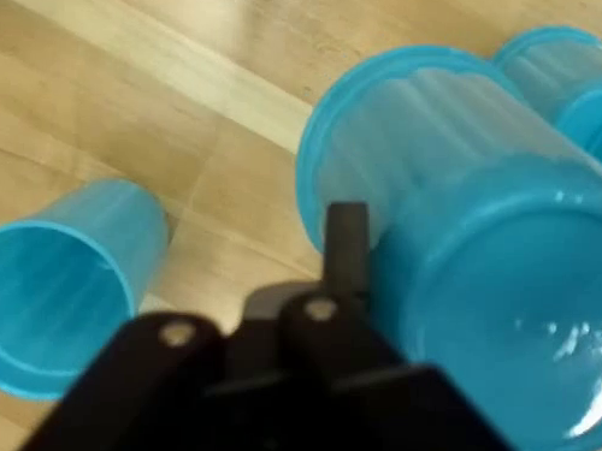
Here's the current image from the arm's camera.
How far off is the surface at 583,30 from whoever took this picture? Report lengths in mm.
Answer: 423 mm
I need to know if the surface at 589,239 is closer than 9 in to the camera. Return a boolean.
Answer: true
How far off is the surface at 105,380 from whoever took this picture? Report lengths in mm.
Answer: 107 mm
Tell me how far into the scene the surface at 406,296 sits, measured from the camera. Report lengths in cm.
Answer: 14.8 cm
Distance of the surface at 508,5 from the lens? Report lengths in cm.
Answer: 42.3 cm
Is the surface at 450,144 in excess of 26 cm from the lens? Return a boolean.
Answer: false
